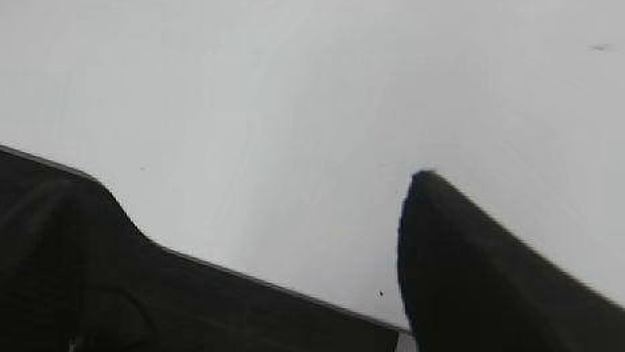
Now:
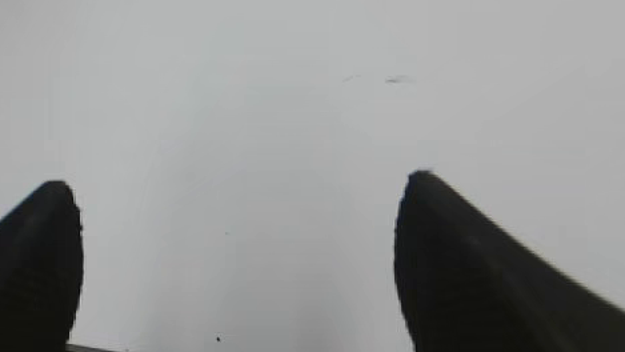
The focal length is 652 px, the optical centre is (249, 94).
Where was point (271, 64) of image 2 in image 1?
[458, 22]
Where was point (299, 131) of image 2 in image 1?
[481, 97]
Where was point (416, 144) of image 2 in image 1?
[611, 125]
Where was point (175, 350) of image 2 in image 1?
[337, 295]
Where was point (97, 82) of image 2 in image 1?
[281, 26]
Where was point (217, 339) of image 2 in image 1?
[380, 293]
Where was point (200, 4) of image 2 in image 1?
out of view
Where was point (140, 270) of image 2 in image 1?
[309, 215]
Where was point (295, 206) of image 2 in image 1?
[468, 174]
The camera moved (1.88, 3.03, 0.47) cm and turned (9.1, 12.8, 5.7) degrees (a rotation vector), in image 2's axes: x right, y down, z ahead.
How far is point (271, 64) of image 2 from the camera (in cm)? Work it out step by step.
Same point in image 1: (458, 22)
Lens distortion: small
Corrected for the turn = (458, 22) rotated by (-9.1, -12.8, -5.7) degrees = (302, 115)
Disparity in y = 115 - 64 = 51 px
Pixels from centre = 115 - 94 = 21 px
Depth = (focal length × move down - pixels from centre × move ahead) / disparity = (652 × 3.03 - 21 × 0.47) / 51 = (1975.56 - 9.87) / 51 = 1965.69 / 51 = 38.5 cm
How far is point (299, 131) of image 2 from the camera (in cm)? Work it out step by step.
Same point in image 1: (481, 97)
Lens distortion: small
Corrected for the turn = (481, 97) rotated by (-9.1, -12.8, -5.7) degrees = (332, 184)
Disparity in y = 184 - 131 = 53 px
Pixels from centre = 184 - 94 = 90 px
Depth = (focal length × move down - pixels from centre × move ahead) / disparity = (652 × 3.03 - 90 × 0.47) / 53 = (1975.56 - 42.3) / 53 = 1933.26 / 53 = 36.5 cm
